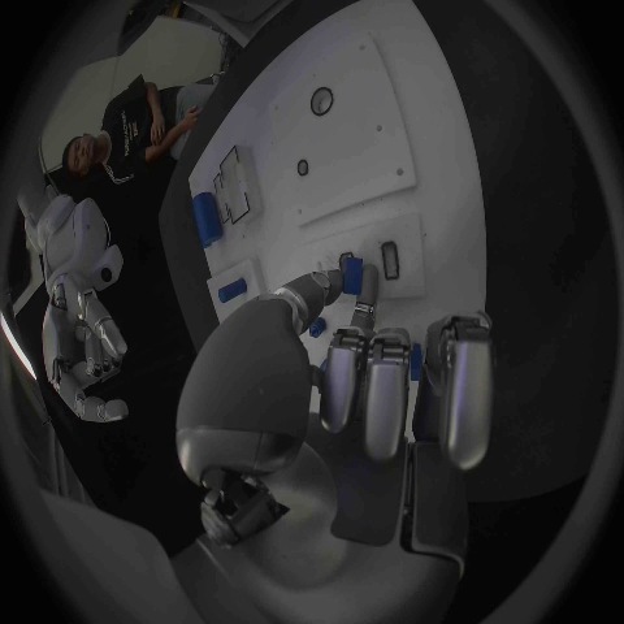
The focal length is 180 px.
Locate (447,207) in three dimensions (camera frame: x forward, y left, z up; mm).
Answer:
(99, -98, 62)

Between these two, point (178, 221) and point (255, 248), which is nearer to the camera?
point (255, 248)

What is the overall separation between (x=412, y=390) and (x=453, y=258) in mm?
108

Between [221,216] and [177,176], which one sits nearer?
[221,216]

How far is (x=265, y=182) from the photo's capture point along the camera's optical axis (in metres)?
0.172

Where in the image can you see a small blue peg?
(352, 269)

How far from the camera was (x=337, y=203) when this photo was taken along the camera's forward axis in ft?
0.445

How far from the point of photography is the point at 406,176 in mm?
102

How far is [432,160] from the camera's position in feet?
0.306

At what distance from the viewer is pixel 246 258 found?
226mm

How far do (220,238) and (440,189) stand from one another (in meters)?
0.283

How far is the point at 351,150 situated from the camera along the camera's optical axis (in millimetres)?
114

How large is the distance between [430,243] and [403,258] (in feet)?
0.080

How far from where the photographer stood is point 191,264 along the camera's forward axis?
1.134 feet

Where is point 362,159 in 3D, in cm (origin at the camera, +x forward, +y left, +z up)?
(11.3, -3.6, 9.4)

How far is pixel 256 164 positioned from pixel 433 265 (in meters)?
0.199

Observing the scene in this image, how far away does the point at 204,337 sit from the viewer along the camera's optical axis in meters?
0.433

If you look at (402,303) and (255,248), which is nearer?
(402,303)
